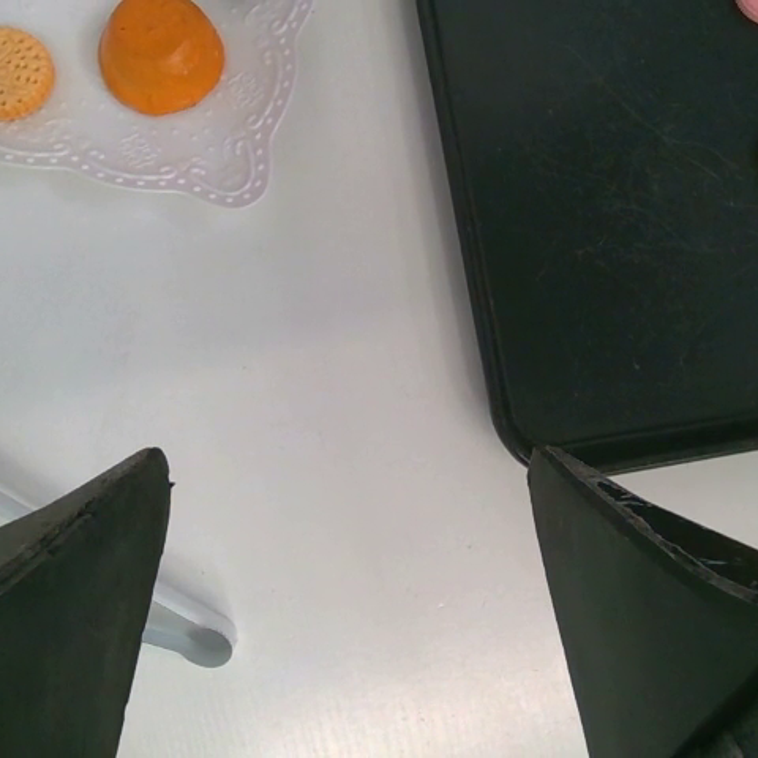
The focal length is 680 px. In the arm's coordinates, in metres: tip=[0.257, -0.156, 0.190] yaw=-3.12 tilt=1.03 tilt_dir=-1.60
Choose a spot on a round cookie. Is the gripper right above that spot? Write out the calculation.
Round cookie: at (2, 70)
Going straight down, the gripper lands at: (326, 471)
Offset right in the image ≈ -0.159 m
Offset up in the image ≈ 0.193 m
Image right, in the arm's axes = (cos(yaw), sin(yaw)) = (cos(-3.12), sin(-3.12)) = (-1.000, -0.022)
Image up, in the arm's axes = (-sin(yaw), cos(yaw)) = (0.022, -1.000)
Move = offset right * image right + offset up * image up = -0.159 * (-1.000, -0.022) + 0.193 * (0.022, -1.000) = (0.163, -0.190) m
New position = tip + move = (0.257, -0.156) + (0.163, -0.190) = (0.420, -0.346) m
Distance to move = sqrt(0.163^2 + (-0.190)^2) = 0.250 m
Lined up (within 0.02 m)? 0.250 >= 0.02, so no
